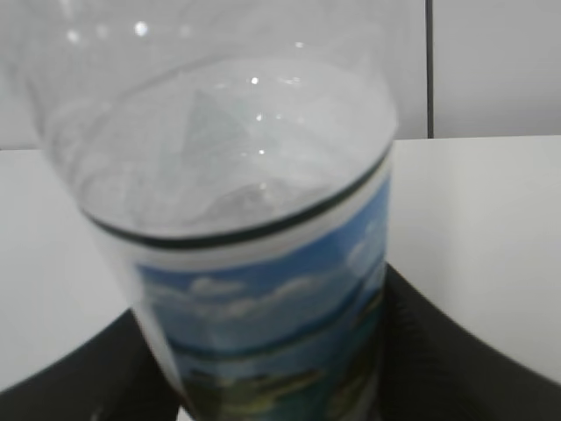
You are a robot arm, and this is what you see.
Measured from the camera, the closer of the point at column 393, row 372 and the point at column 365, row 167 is the point at column 393, row 372.
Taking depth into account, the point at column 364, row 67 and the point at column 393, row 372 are 0.231m apart.
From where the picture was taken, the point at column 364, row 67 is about 0.286m away.
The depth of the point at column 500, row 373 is 0.068m.
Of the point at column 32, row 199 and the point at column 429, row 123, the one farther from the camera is the point at column 32, row 199.
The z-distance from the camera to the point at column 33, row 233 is 0.309m.
